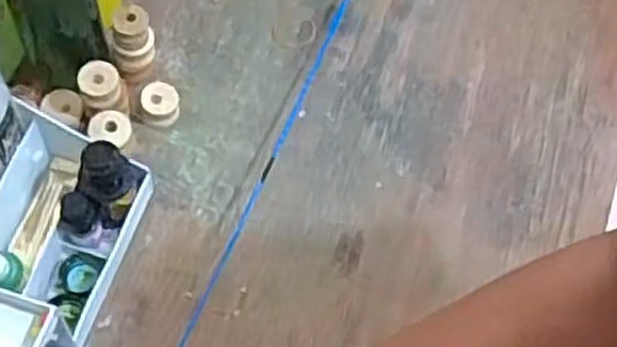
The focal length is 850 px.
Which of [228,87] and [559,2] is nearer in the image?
[228,87]

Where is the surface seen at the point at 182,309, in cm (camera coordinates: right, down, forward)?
(-9.4, 10.1, 63.0)

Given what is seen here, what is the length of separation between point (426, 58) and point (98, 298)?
349 millimetres

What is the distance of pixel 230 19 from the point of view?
0.75 metres

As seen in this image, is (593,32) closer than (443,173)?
No

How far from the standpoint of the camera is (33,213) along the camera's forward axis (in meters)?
0.64

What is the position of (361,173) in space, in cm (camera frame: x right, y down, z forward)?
(4.3, 0.0, 69.3)

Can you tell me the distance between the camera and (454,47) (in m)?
0.76

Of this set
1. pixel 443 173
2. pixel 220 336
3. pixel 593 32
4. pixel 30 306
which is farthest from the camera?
pixel 593 32

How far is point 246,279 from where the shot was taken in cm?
64.2

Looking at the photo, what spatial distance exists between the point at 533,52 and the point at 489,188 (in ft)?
0.46

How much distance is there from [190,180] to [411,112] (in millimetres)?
195

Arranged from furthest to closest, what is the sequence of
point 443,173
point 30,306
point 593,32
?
point 593,32
point 443,173
point 30,306

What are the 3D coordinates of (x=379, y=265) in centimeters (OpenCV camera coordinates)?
(5.5, 7.1, 66.2)

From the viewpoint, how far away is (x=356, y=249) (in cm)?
66.4

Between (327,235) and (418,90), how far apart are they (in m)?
0.16

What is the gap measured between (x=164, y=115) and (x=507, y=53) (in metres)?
0.30

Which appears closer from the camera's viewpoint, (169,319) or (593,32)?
(169,319)

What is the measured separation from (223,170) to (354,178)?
10.6 centimetres

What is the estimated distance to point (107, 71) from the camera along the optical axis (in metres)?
0.64

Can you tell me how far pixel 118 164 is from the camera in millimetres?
610

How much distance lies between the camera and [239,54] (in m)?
0.74

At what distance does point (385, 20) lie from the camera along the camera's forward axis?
0.76m
